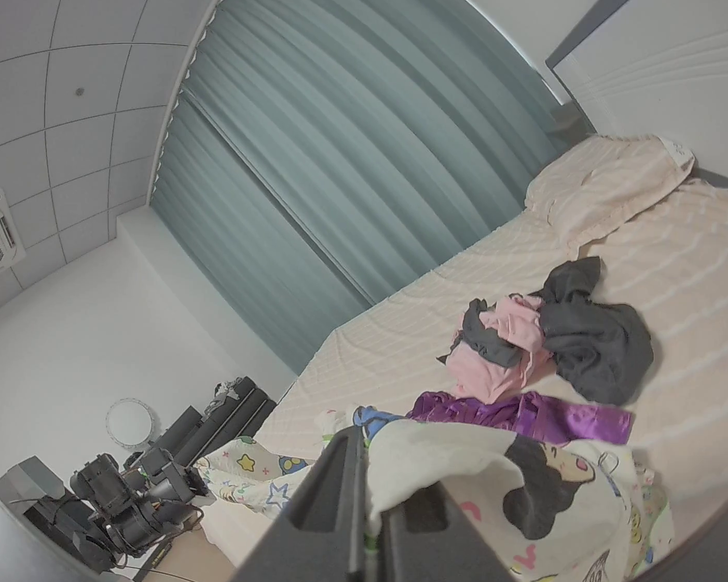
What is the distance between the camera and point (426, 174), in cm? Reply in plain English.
Point (426, 174) appears at a camera distance of 146.8cm.
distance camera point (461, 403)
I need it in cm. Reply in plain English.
The distance from the camera to point (461, 403) is 47.6cm.
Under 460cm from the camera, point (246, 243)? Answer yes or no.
Yes
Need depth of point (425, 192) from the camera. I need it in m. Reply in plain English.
From the viewpoint of this photo, point (425, 192) is 1.522m away.
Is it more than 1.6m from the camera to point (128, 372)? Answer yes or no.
Yes
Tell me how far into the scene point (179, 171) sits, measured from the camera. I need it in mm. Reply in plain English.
Point (179, 171) is at a depth of 2238mm.
